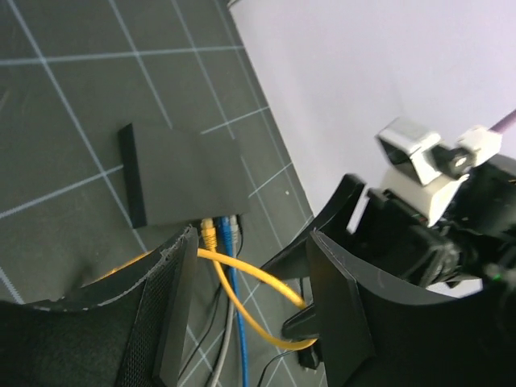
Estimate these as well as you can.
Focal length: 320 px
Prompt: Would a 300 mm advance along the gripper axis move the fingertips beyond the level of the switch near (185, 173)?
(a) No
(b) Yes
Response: b

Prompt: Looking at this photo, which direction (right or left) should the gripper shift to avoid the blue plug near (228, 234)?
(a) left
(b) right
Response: b

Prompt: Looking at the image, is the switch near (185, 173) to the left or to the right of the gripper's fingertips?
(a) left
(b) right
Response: a

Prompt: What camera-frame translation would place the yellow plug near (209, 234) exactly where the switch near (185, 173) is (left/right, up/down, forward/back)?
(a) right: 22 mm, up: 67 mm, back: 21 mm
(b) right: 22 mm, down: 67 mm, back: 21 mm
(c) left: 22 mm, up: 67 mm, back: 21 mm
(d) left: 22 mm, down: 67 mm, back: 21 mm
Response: c

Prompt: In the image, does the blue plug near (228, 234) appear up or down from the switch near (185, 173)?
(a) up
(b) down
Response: b

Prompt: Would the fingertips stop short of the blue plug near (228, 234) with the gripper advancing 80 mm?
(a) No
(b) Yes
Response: b

